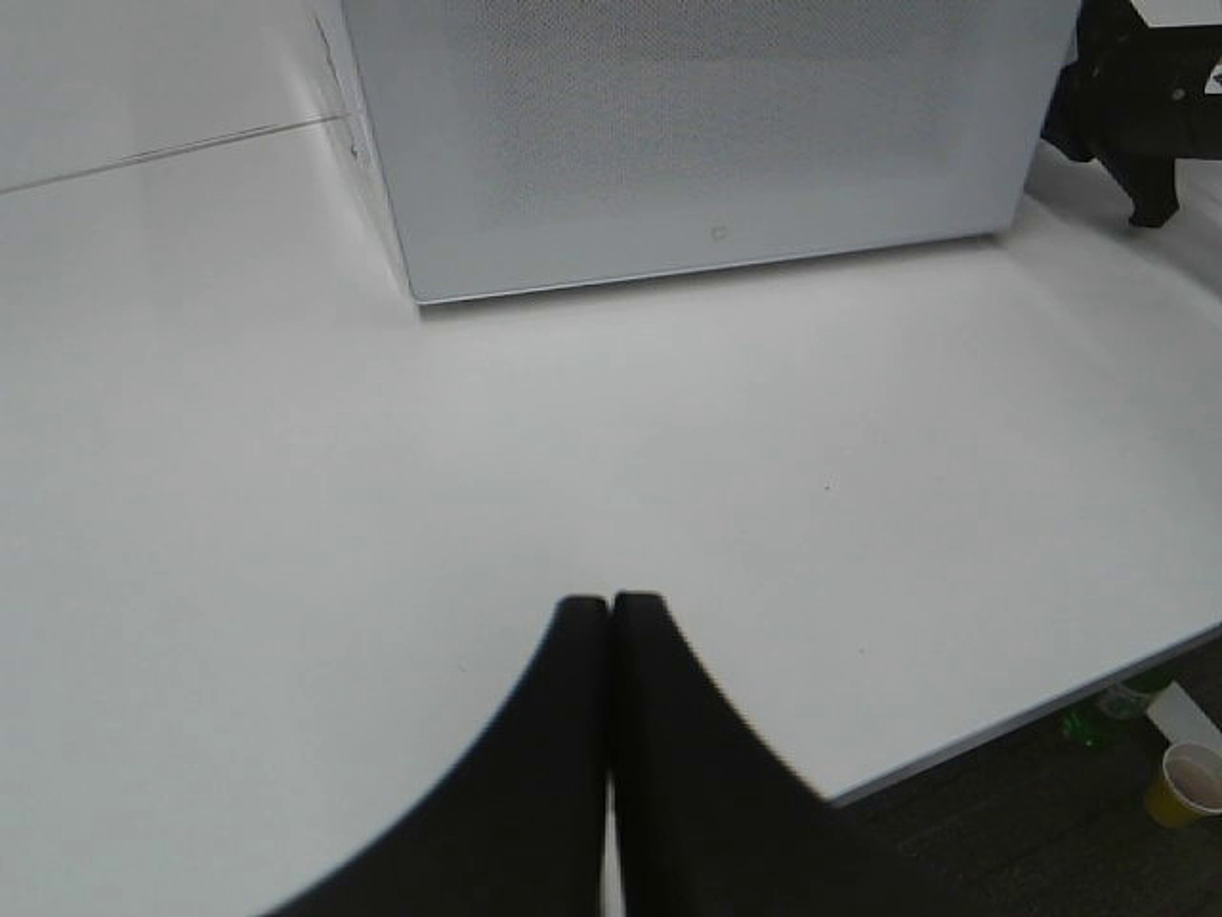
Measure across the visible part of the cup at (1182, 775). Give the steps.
Actual size ≈ 9.8 cm
Edge pixels: (1182, 744), (1182, 826)
Apparent size = 826 − 744 = 82 px
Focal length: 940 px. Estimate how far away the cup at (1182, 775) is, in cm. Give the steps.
Depth = focal length × actual size / apparent size = 940 × 9.8 / 82 = 112.3 cm
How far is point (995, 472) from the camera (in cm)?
45.4
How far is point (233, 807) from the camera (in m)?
0.36
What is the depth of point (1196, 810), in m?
1.03
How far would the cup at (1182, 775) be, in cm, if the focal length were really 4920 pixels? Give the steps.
Depth = focal length × actual size / apparent size = 4920 × 9.8 / 82 = 588.0 cm
